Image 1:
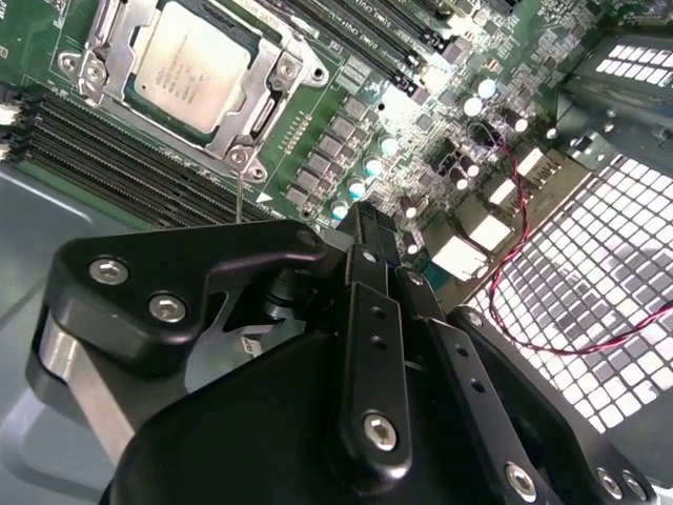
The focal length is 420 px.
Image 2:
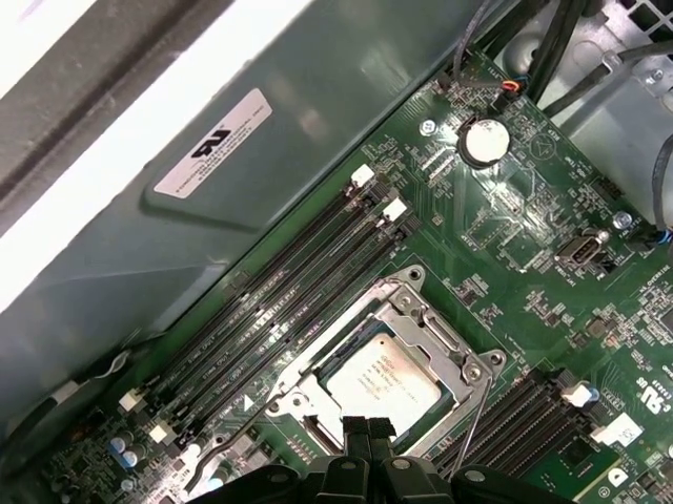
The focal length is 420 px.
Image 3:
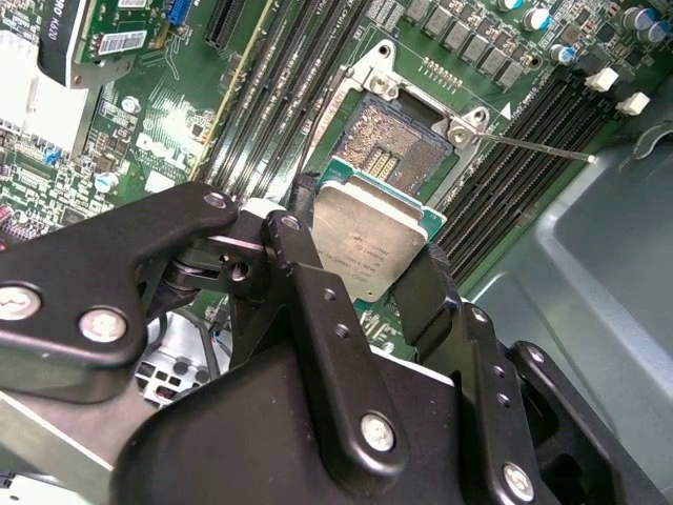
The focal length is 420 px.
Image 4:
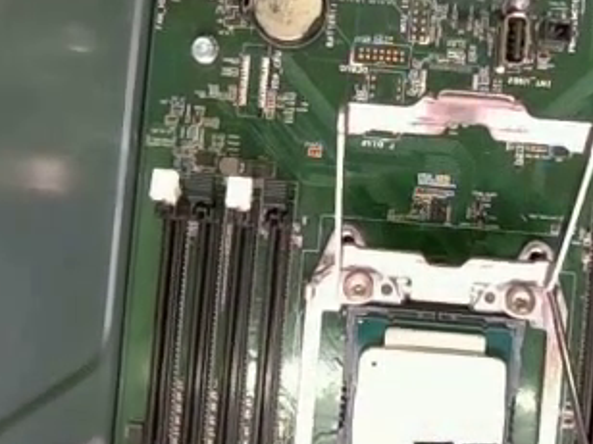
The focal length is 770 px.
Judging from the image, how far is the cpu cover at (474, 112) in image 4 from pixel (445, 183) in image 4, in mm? Roughly 22 mm in a straight line.
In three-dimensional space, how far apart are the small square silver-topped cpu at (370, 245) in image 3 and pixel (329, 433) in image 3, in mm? Around 98 mm.
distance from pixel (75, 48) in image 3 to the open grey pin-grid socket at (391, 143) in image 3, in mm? Straight line: 134 mm.
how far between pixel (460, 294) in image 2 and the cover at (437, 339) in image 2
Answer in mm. About 24 mm.
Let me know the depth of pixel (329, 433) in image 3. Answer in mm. The depth is 62 mm.
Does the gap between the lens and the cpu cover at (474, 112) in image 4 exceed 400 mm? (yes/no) No.
